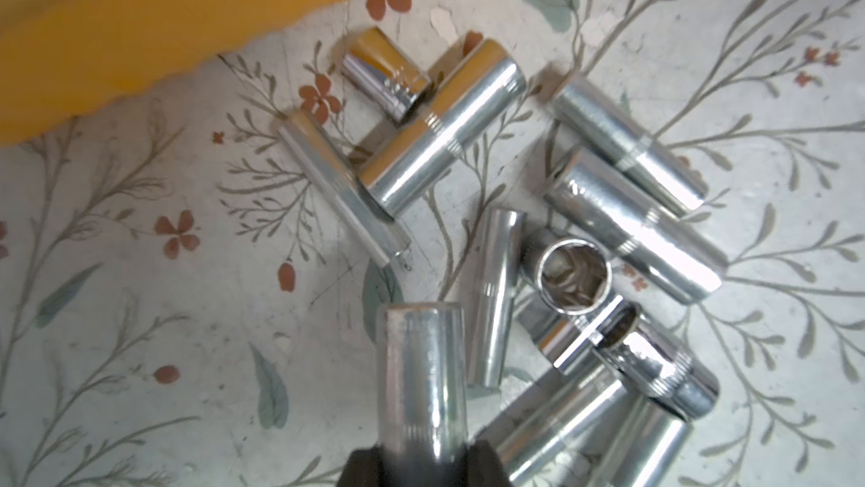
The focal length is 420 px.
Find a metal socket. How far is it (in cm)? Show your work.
Location: (422, 393)
Edges: (378, 430), (466, 428)
Apparent span = sqrt((466 - 378)^2 + (430 - 428)^2) = 88 px
Physical span: about 1.8 cm
Distance = focal length * physical span / apparent span = 420 * 1.8 / 88 = 8.6 cm
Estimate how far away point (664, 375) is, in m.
0.116
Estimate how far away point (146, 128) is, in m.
0.126
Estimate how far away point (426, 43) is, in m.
0.120
